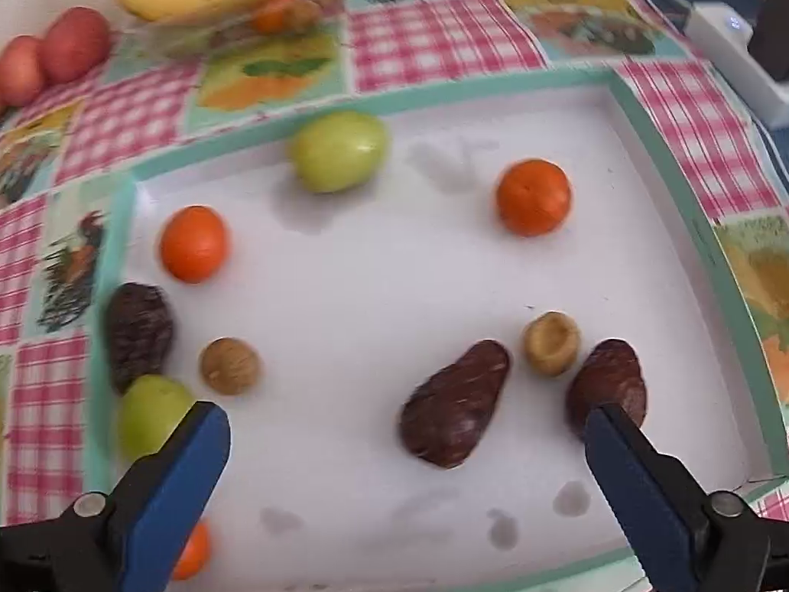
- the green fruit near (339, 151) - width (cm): 4.9
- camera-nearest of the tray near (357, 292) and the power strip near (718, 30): tray
